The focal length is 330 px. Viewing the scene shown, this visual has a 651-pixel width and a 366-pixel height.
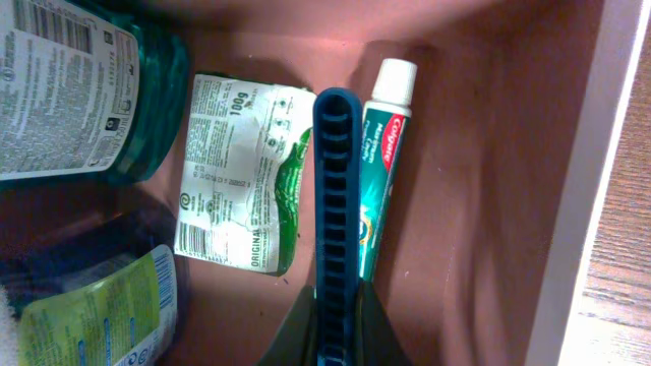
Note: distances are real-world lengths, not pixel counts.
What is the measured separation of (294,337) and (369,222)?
0.090 meters

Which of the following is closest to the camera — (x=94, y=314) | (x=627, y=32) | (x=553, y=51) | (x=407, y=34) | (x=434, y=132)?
(x=627, y=32)

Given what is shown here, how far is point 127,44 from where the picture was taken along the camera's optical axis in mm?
129

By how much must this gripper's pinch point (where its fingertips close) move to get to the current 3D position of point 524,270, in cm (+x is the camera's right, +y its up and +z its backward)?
(6.0, 0.8, -0.3)

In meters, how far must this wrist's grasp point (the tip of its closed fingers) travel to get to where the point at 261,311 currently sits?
0.103

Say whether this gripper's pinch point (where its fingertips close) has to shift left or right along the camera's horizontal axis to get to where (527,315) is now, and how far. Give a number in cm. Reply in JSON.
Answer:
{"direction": "right", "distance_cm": 5.7}

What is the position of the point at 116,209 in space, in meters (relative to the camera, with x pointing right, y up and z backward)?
(-0.116, -0.016, -0.184)

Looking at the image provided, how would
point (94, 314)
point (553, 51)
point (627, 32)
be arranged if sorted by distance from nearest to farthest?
1. point (627, 32)
2. point (553, 51)
3. point (94, 314)

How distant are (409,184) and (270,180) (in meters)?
0.070

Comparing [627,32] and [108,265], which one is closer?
[627,32]

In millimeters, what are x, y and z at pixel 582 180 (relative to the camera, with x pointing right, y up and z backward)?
(61, 0, -77)

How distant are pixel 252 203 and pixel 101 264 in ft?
0.213

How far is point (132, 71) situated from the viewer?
0.132 metres

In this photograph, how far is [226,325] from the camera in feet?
0.617

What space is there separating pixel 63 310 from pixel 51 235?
0.176 feet

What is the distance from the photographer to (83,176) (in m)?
0.133

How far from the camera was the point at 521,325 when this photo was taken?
0.310 feet

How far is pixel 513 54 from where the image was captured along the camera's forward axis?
138 millimetres

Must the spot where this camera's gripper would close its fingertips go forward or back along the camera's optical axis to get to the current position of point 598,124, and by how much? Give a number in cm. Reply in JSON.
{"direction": "back", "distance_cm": 2.0}

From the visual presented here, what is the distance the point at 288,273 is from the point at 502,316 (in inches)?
4.21

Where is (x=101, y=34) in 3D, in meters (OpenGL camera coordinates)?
(-0.078, 0.052, -0.116)

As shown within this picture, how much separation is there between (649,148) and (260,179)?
181 mm

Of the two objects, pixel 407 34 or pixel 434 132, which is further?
pixel 434 132

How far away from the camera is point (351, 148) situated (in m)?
0.077

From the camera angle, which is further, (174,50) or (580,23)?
(174,50)

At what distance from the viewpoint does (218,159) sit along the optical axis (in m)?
0.144

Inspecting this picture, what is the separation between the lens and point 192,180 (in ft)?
0.482
